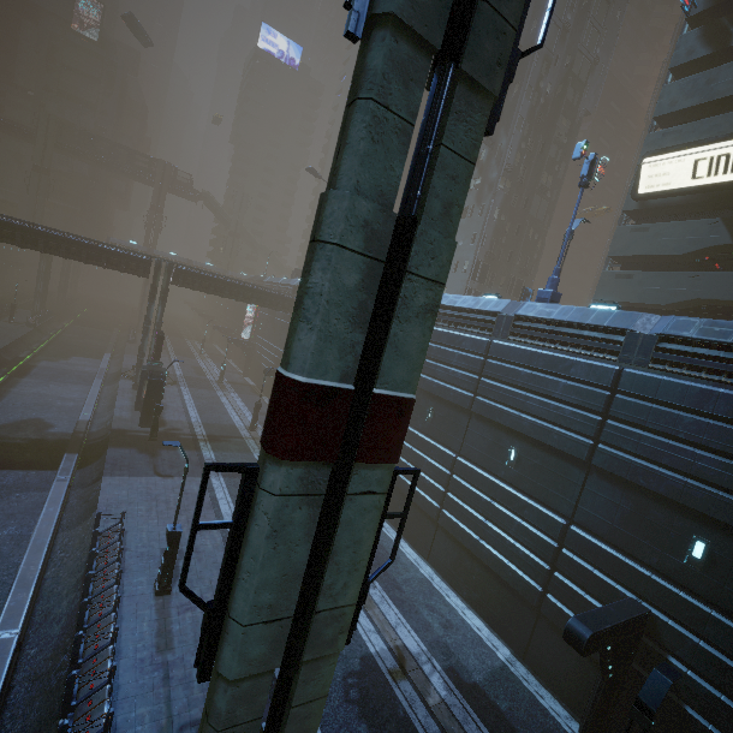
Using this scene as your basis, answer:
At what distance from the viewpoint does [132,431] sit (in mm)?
26237

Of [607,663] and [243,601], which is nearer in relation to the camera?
[243,601]

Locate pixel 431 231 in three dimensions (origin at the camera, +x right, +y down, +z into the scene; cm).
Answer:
(92, -192, 549)

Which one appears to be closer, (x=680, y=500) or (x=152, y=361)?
(x=680, y=500)

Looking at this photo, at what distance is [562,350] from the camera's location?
16749 millimetres

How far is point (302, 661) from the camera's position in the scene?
20.3 ft

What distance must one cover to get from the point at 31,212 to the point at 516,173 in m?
73.1

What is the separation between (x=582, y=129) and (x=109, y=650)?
88.8m

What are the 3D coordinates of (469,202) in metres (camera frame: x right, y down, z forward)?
(11.18, -17.89, 42.28)

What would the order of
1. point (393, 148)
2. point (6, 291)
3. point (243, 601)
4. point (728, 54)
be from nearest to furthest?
point (393, 148) → point (243, 601) → point (728, 54) → point (6, 291)

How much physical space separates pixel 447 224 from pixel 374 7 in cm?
265

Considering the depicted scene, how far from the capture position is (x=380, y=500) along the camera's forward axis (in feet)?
20.1

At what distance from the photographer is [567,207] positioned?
226ft

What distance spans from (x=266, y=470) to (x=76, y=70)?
102 metres

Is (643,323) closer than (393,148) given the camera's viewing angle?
No

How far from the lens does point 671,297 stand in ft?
74.4

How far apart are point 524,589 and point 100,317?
87.7 m

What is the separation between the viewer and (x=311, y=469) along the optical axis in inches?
212

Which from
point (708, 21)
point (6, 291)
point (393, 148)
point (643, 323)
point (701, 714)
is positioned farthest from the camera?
point (6, 291)

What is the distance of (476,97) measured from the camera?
17.8 ft

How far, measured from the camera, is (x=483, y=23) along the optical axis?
5.16 meters

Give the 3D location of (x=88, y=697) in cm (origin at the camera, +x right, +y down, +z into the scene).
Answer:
(-692, 822, 941)

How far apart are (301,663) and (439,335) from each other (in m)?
17.6
